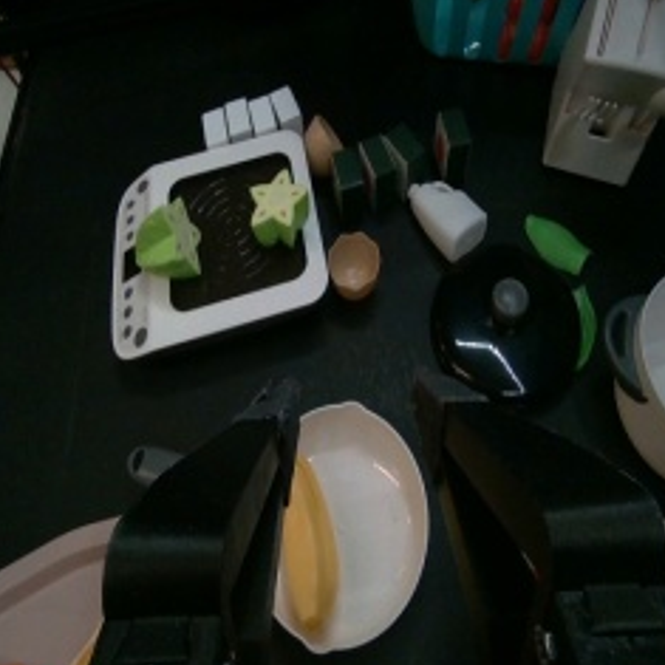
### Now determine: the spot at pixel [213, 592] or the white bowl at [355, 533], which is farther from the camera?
the white bowl at [355, 533]

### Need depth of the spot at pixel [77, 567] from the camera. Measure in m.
0.286 metres

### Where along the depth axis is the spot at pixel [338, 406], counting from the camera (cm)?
31.0 centimetres

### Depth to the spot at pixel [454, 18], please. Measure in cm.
44.2 centimetres

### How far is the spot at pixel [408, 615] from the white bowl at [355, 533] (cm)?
4.8 centimetres

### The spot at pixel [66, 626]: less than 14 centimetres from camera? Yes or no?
no

